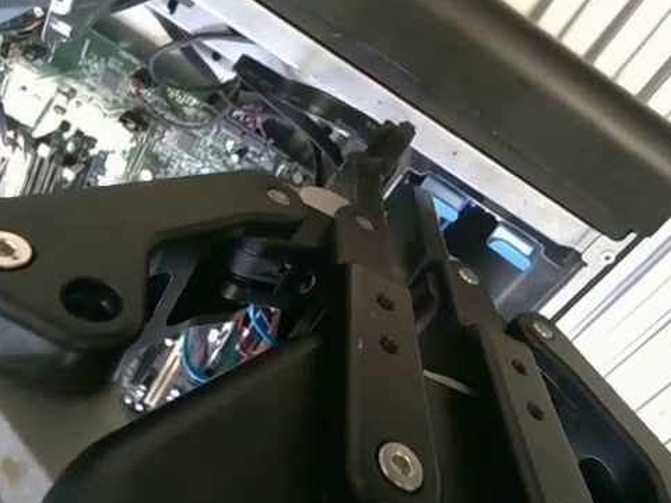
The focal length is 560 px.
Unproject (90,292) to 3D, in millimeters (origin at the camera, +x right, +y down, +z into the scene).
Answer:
(-32, 5, 74)

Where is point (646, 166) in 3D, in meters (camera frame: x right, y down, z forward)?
(0.094, -0.025, 0.160)

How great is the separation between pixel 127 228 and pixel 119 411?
2.7 centimetres

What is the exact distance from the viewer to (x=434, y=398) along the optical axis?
9.1cm

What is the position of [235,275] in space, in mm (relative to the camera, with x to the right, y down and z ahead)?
(-19, 5, 109)

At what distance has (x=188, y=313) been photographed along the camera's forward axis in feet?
0.35

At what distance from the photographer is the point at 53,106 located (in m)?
0.36

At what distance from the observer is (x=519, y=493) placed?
0.236ft

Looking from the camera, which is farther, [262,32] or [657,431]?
[657,431]

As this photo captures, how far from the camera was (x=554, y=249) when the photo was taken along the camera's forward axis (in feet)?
0.62

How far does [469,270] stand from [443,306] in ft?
0.05

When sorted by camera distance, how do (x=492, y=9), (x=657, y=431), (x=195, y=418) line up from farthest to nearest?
(x=657, y=431) > (x=492, y=9) > (x=195, y=418)

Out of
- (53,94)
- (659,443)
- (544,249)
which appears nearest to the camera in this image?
(659,443)

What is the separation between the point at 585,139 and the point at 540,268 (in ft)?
0.19

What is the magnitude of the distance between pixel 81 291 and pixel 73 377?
1.1 centimetres

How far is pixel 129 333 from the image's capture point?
70mm

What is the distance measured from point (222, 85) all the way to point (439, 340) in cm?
26.6

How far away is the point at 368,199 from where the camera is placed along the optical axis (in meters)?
0.13

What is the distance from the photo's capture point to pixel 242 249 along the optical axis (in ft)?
0.35

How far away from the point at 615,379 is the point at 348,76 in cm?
33.4

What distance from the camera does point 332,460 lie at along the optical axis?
0.224 feet

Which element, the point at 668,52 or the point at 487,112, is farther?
the point at 668,52
